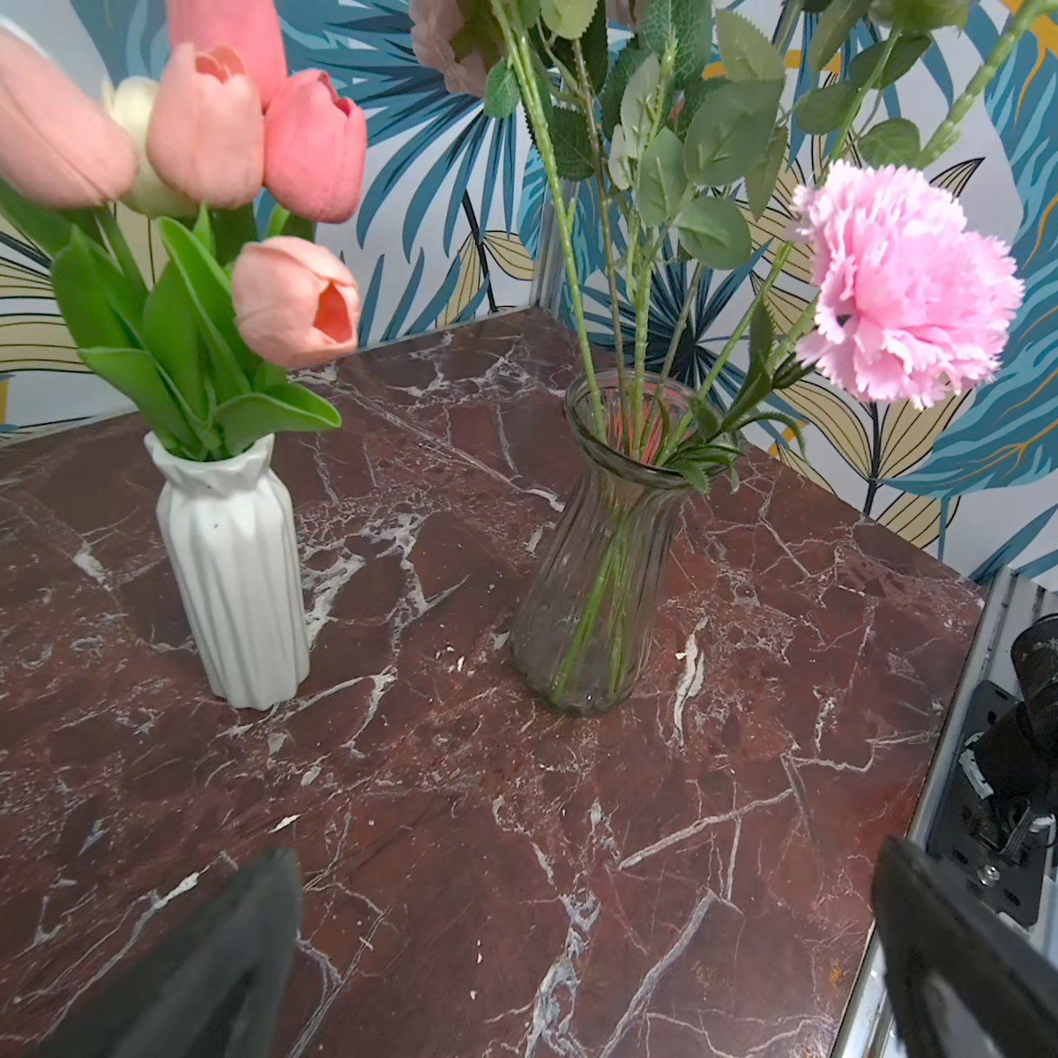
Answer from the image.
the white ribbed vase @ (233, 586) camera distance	31 cm.
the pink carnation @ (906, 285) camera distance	16 cm.
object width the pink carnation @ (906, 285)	6 cm.
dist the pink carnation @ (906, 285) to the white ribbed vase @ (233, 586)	32 cm.
